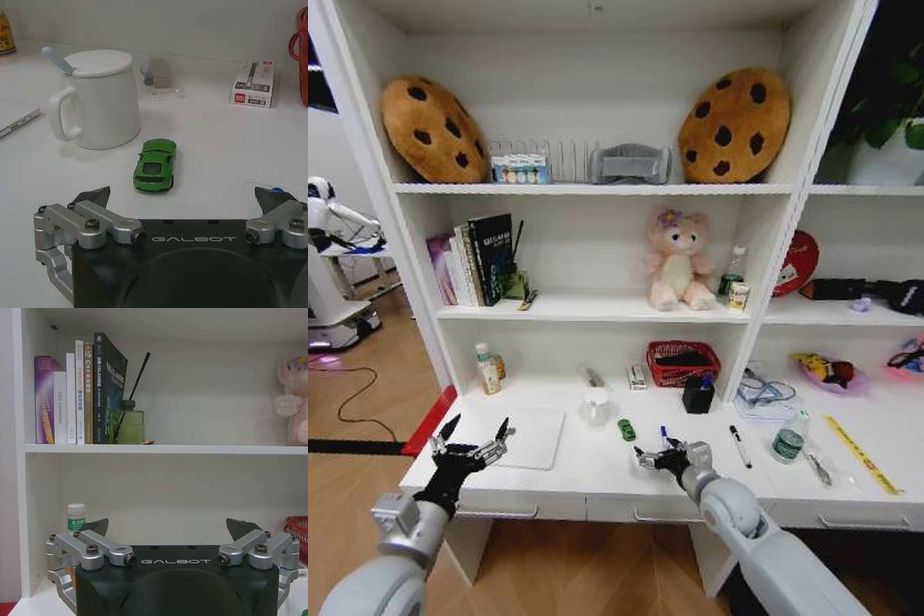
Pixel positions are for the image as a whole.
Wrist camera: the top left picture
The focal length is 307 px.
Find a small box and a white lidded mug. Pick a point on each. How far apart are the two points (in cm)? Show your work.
Small box: pixel (253, 82), depth ≈ 46.9 cm
White lidded mug: pixel (98, 99), depth ≈ 33.0 cm
Offset across the image ≈ 21.0 cm
Depth offset = 46.9 - 33.0 = 13.9 cm
Distance = √(offset across the image² + depth offset²) = √(21.0² + 13.9²) = 25.2 cm
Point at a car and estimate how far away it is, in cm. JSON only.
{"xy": [156, 163], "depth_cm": 30.0}
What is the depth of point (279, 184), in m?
0.304
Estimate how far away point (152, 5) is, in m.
0.627
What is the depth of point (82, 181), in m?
0.314
